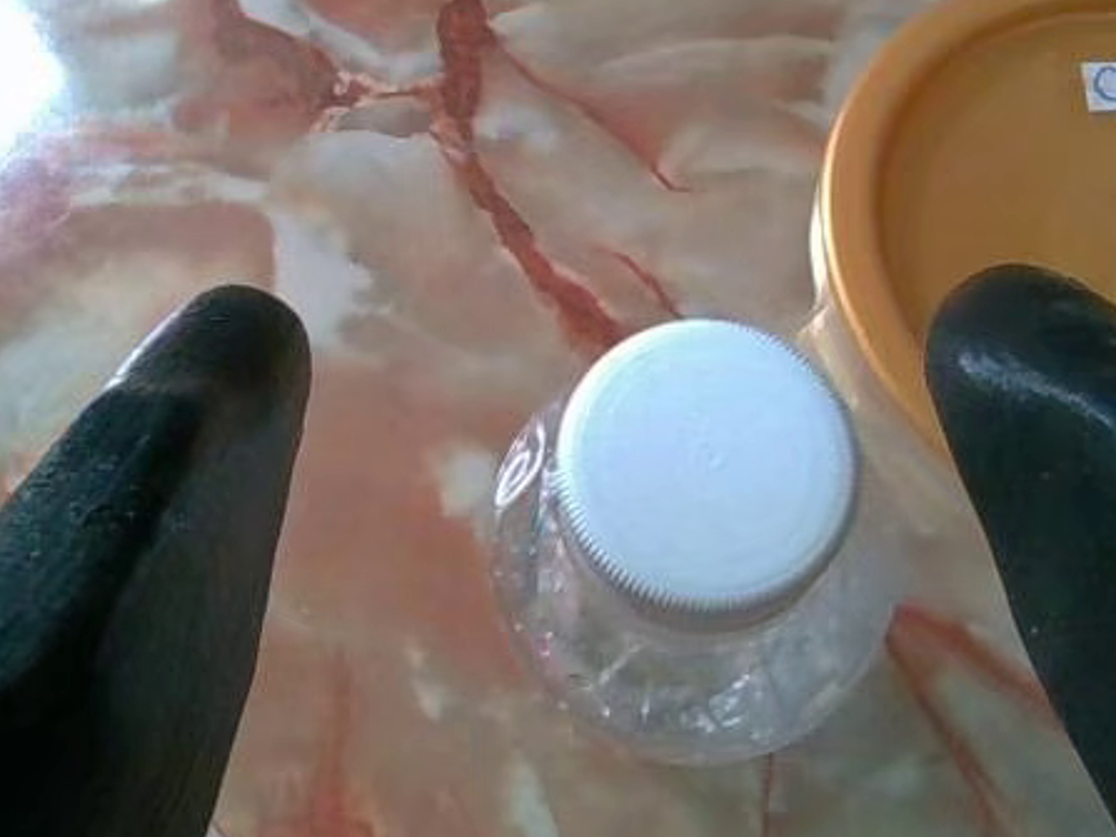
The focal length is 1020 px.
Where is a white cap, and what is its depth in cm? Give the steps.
Pixel: (707, 443)
Edges: (558, 467), (855, 467)
Span in pixels = 855 - 558 = 297 px
True span ≈ 2.6 cm
Depth = focal length * true span / span in pixels = 1020 * 2.6 / 297 = 8.9 cm
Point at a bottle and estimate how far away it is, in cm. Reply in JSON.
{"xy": [695, 573], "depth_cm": 8.5}
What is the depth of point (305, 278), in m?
0.255
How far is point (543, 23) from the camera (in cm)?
28.5
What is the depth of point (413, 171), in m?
0.266
